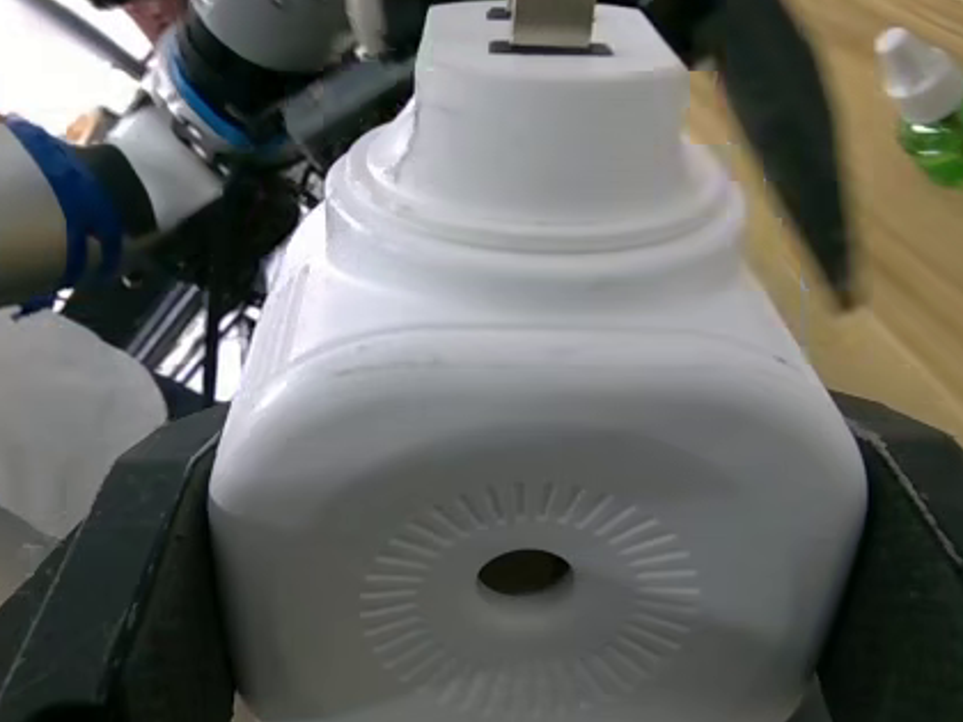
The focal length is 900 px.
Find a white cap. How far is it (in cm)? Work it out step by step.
Position in the image: (925, 81)
Opposite edges: (890, 31), (946, 115)
Span in the image = √((946 − 890)² + (115 − 31)²) = 101 px
Actual span ≈ 4.4 cm
Distance = focal length × actual span / span in the image = 900 × 4.4 / 101 = 39.2 cm
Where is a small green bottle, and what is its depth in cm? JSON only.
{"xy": [961, 131], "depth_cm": 37.6}
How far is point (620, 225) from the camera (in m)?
0.072
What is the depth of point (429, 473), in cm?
7.2
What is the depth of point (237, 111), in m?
0.316
